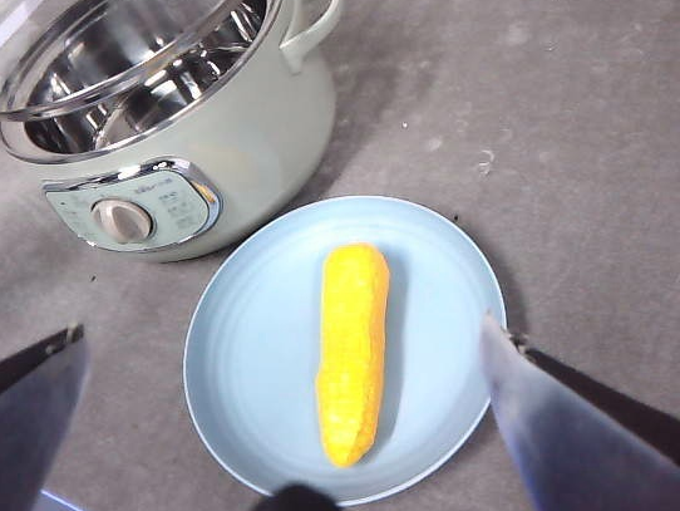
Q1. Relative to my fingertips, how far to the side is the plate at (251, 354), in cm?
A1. left: 2.4

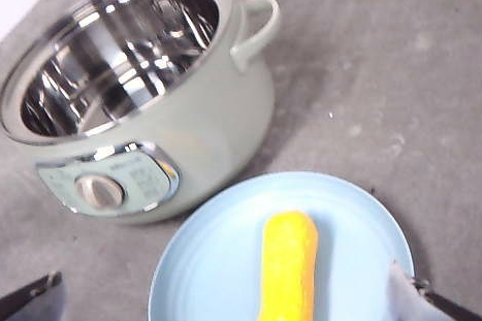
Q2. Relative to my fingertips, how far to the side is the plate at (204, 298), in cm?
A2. left: 2.0

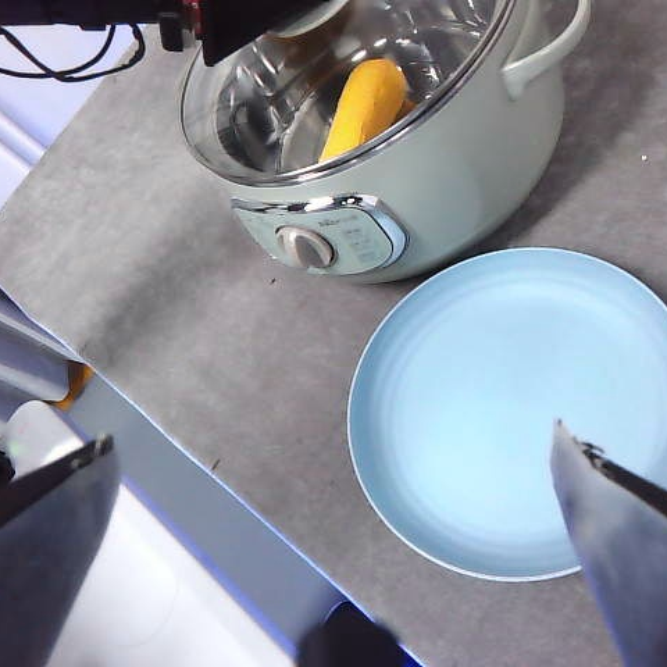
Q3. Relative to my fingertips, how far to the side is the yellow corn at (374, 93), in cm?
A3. right: 2.5

